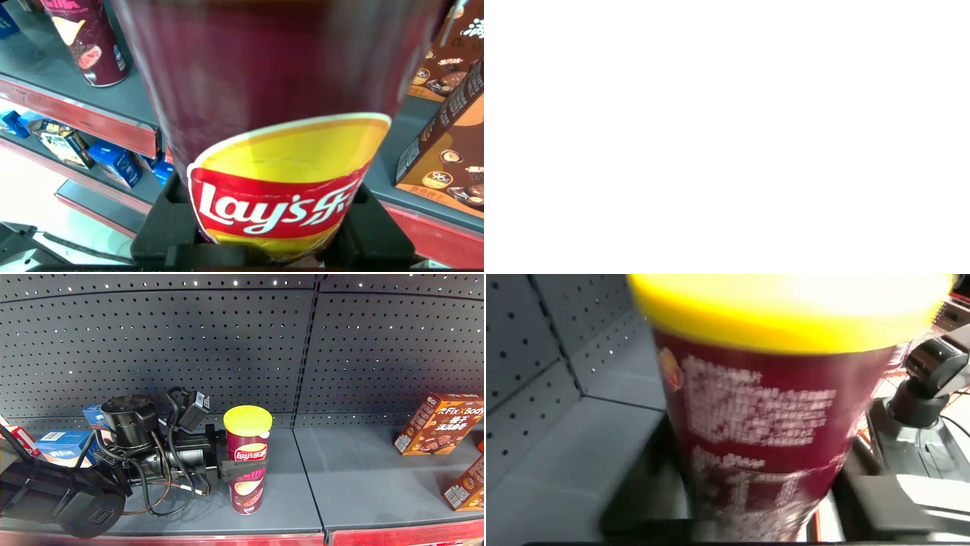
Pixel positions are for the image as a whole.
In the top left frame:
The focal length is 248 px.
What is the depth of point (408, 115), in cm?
29.6
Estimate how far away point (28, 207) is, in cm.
118.2
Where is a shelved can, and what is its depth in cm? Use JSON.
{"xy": [82, 39], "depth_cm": 31.2}
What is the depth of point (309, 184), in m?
0.06
